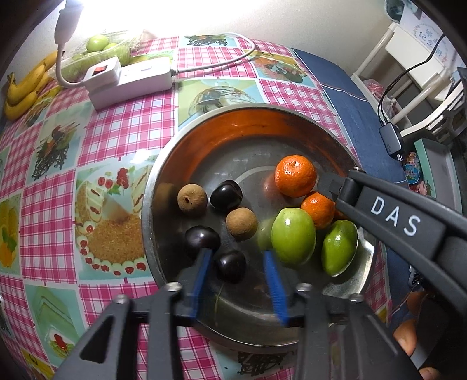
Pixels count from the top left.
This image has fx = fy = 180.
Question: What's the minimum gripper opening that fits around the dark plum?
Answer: 23mm

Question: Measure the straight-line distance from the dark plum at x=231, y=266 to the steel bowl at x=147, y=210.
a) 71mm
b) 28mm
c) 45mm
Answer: a

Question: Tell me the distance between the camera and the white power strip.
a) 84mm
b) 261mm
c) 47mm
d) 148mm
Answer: d

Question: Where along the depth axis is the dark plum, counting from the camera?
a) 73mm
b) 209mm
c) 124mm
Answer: c

